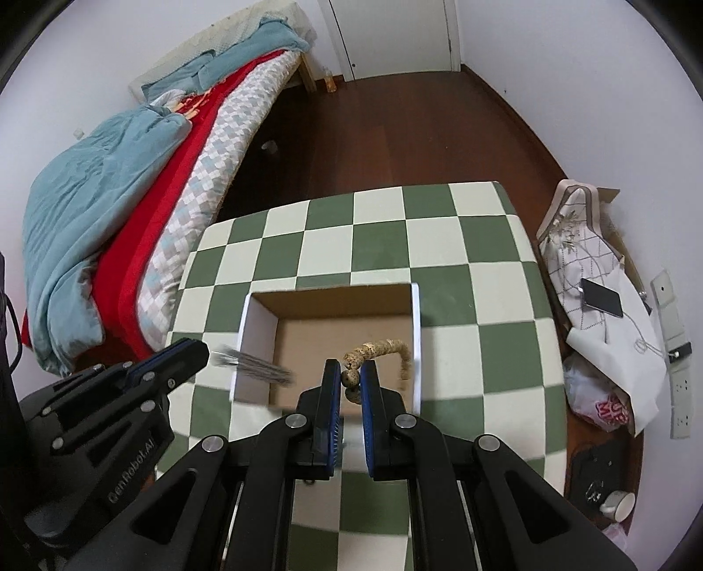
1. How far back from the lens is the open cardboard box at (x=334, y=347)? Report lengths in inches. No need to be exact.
12 in
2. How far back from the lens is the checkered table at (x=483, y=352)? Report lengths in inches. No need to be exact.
11 in
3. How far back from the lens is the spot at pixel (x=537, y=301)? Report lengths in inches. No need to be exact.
11 in
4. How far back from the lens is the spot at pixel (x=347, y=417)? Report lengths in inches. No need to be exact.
11 in
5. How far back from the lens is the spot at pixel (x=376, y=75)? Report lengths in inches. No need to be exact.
63 in
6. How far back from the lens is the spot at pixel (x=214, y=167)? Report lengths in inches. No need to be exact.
24 in
